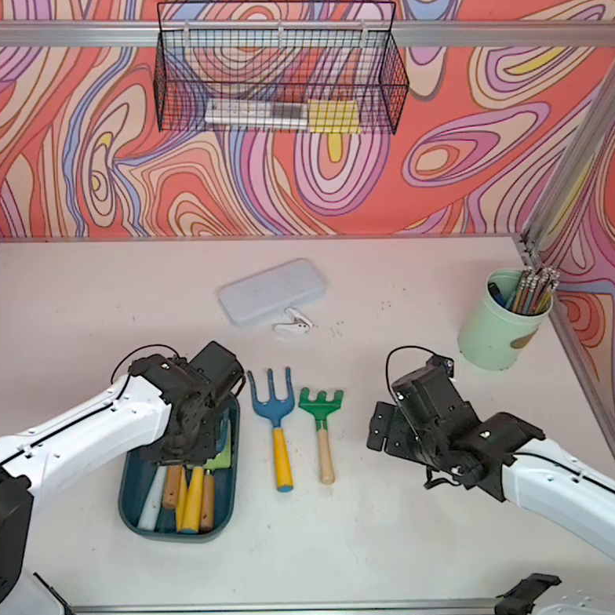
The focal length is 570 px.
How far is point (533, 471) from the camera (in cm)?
55.1
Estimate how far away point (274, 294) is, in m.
1.121
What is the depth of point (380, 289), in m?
1.146
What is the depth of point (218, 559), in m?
0.838
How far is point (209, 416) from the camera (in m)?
0.785
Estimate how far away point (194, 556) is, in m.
0.831
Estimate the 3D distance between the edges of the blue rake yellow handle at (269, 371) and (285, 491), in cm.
21.3
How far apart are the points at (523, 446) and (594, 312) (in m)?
0.628
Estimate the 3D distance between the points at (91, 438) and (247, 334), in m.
0.580
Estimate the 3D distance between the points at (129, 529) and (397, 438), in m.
0.387
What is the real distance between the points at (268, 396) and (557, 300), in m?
0.658
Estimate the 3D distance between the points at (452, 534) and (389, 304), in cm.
43.0
